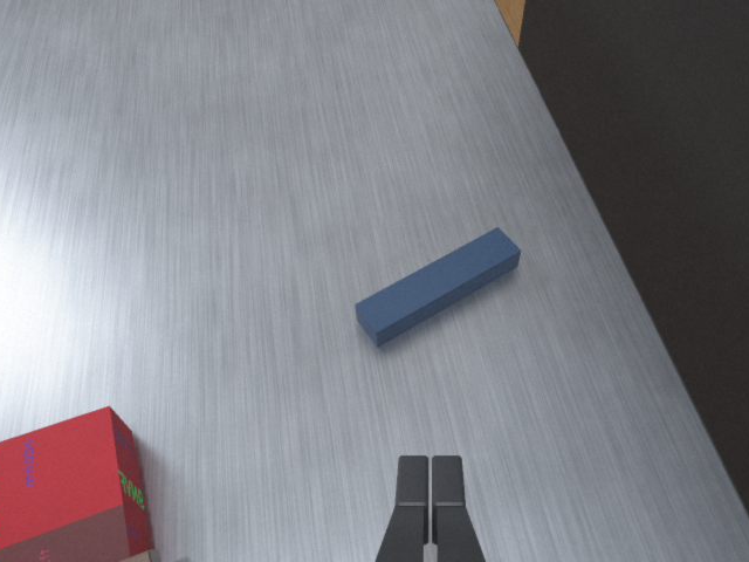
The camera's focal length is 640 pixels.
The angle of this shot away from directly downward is 36°.
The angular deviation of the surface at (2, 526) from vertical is 90°.
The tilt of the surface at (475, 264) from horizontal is 0°.
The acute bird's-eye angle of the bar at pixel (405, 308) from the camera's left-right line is 32°.
